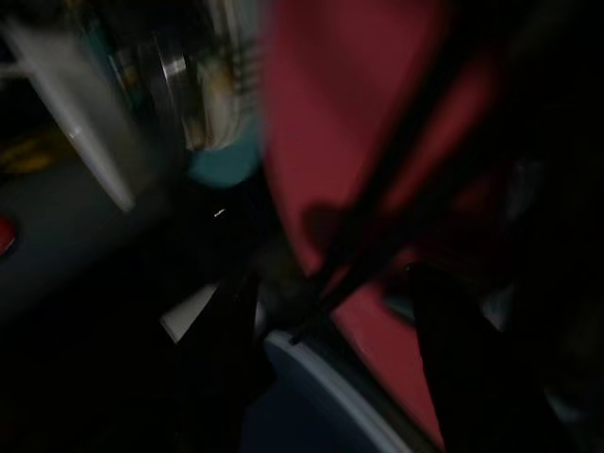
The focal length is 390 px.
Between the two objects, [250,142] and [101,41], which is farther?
[101,41]

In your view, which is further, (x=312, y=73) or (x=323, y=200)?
(x=323, y=200)

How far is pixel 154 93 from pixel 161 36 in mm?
29

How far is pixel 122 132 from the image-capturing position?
268 mm

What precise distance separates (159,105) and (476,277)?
0.148m

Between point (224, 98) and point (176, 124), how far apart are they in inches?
1.37

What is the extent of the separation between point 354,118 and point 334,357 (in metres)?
0.210

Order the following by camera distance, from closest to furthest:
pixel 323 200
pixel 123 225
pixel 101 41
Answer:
1. pixel 323 200
2. pixel 101 41
3. pixel 123 225

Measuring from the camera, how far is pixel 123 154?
0.893 ft

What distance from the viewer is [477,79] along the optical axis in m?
0.075

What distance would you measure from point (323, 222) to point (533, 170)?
0.072 metres

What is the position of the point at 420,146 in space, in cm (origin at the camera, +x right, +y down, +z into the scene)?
(2.7, -1.9, 9.0)

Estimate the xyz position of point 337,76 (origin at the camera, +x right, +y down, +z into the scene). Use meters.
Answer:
(0.008, -0.038, 0.097)

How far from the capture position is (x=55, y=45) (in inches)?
9.86

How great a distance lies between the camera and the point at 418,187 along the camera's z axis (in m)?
0.094

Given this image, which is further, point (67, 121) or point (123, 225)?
point (123, 225)

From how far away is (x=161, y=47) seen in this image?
147 millimetres

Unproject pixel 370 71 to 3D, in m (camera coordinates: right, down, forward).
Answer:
(0.015, -0.036, 0.089)

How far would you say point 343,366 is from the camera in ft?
0.867

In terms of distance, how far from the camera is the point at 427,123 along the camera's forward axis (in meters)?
0.087

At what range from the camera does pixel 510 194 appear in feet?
0.269

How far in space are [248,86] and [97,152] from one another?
6.94 inches

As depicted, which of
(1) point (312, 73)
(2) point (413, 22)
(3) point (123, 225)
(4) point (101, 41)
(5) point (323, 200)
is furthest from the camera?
(3) point (123, 225)
